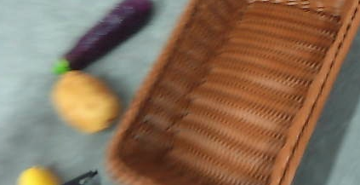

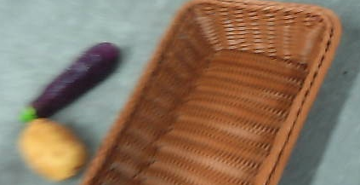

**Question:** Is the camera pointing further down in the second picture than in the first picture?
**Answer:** no

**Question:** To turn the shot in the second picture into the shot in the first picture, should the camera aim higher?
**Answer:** no

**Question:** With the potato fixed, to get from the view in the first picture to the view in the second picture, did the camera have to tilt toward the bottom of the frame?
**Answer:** no

